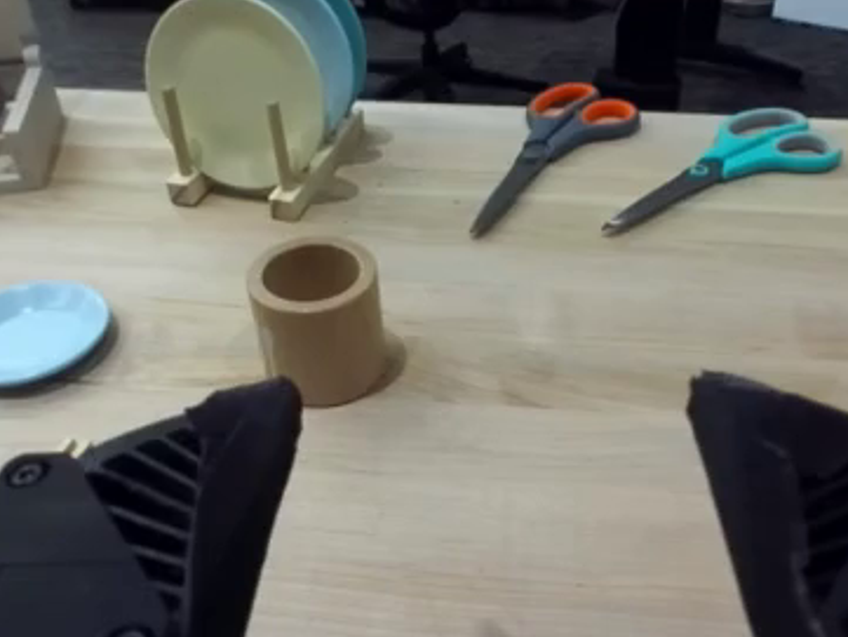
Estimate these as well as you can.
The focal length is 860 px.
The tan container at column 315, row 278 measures 5 cm across.
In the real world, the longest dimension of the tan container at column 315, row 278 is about 8 cm.
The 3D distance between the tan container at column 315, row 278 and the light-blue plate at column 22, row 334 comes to 16 cm.
